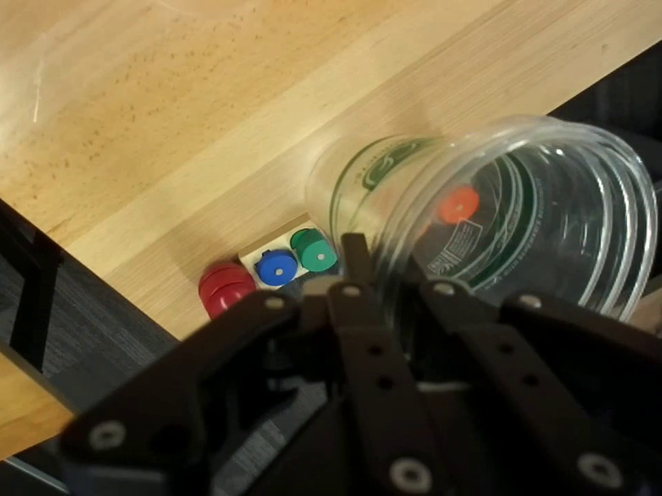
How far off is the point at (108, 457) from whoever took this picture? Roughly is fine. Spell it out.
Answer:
eight centimetres
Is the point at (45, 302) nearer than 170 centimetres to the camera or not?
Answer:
yes
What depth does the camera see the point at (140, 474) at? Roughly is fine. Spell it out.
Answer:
seven centimetres
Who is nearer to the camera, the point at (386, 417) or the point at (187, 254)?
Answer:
the point at (386, 417)
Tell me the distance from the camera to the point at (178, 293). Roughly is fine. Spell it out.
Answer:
forty-seven centimetres
